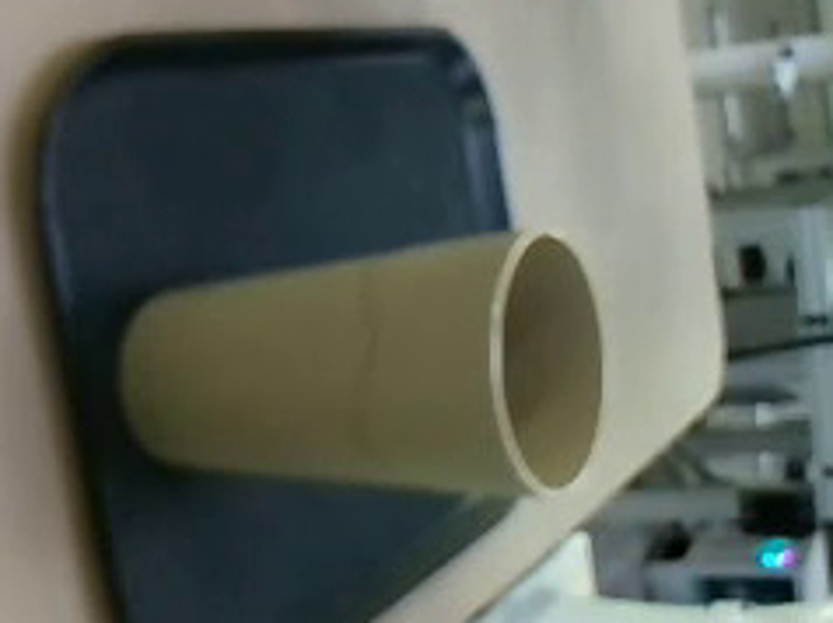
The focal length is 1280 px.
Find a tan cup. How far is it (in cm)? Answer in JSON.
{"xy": [428, 365], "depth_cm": 37.2}
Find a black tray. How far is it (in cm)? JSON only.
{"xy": [204, 155], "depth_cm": 50.0}
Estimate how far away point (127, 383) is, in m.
0.45
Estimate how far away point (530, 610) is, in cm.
102.4
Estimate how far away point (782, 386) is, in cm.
248.2
